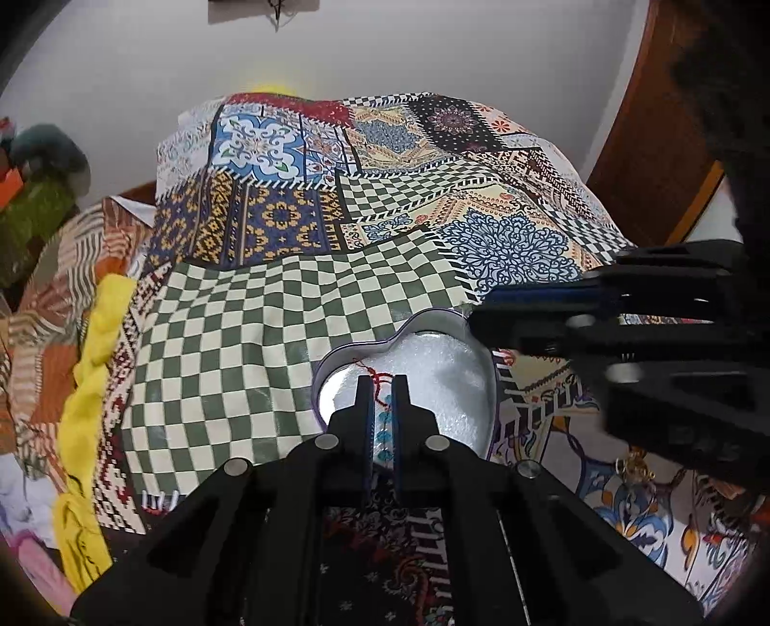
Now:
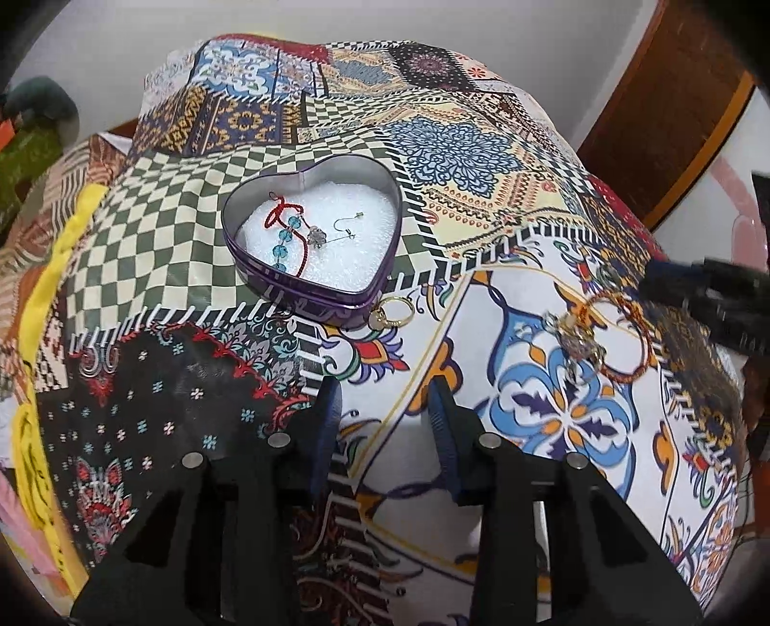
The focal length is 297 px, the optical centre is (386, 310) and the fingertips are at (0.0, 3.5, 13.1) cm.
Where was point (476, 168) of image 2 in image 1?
[540, 282]
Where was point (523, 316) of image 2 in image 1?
[597, 465]
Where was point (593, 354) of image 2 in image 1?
[645, 480]
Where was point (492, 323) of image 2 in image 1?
[572, 473]
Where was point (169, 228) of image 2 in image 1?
[239, 394]
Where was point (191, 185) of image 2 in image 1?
[250, 332]
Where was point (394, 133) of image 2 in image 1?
[456, 243]
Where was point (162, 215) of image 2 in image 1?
[226, 374]
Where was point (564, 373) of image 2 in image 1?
[624, 505]
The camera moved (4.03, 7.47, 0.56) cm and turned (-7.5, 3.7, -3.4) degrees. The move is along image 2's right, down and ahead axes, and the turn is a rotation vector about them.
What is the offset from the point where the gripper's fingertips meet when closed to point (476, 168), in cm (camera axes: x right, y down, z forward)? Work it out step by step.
In image 1: (540, 282)
Lens distortion: too large to triangulate
Depth ≈ 22.5 cm
Right of the camera ≈ 7.8 cm
Down from the camera ≈ -12.2 cm
Offset = (right, down, depth) - fingertips = (7.8, -12.2, 22.5) - (0.0, 3.5, 13.1) = (7.8, -15.7, 9.4) cm
Between the fingers? no
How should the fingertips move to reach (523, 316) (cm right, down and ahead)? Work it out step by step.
In image 1: (597, 465)
Lens distortion: too large to triangulate
Depth ≈ 13.1 cm
Right of the camera ≈ 6.6 cm
Down from the camera ≈ 0.3 cm
Offset = (right, down, depth) - fingertips = (6.6, 0.3, 13.1) - (0.0, 3.5, 13.1) = (6.6, -3.2, 0.0) cm
Between the fingers? no
